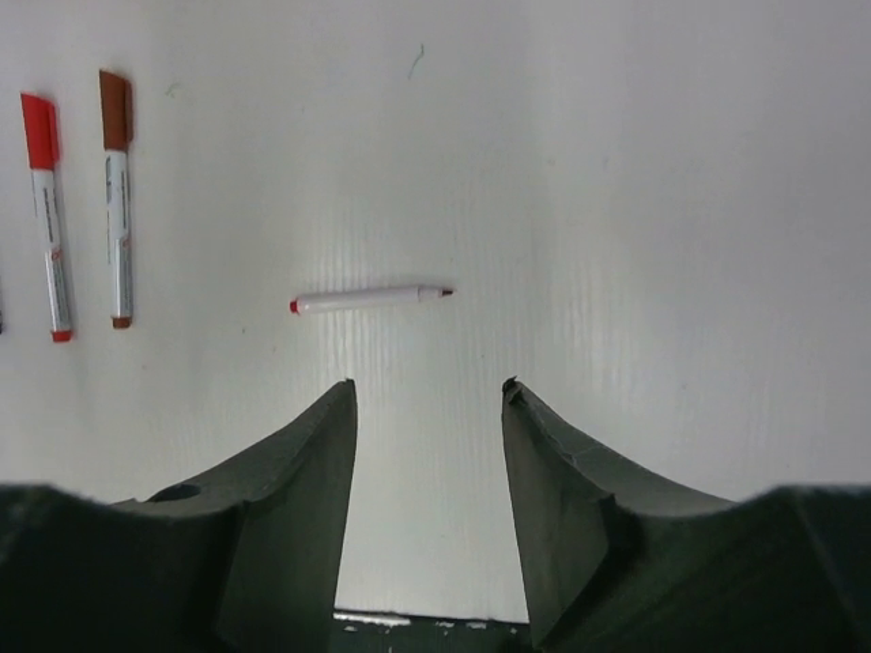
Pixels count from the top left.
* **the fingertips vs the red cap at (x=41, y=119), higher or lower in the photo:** lower
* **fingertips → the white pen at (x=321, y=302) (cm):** 15
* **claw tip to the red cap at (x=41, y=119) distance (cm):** 29
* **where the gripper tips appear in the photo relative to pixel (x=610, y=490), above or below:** above
